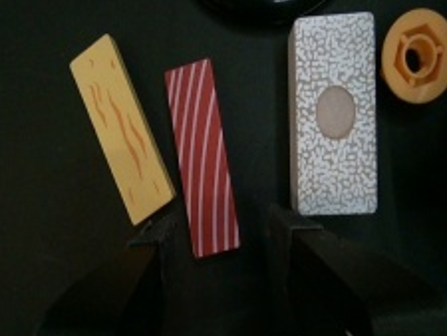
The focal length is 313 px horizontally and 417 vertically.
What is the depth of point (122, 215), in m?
0.163
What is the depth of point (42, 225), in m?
0.168
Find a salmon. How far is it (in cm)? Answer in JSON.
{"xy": [201, 155], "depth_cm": 14.9}
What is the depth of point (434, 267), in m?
0.150
